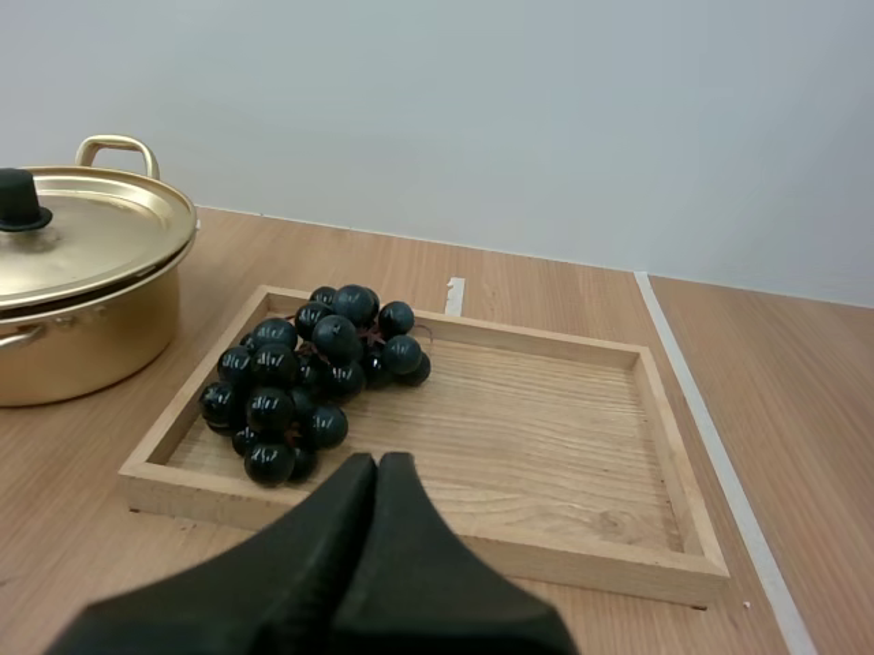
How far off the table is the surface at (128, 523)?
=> about 0.0 in
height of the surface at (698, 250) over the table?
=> about 1.2 in
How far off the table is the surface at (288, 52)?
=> about 5.5 in
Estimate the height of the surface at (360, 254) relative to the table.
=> about 0.0 in
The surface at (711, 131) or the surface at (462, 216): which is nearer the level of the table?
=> the surface at (462, 216)
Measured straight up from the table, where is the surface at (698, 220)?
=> about 2.3 in
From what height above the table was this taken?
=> about 8.6 in
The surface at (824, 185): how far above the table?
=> about 4.0 in
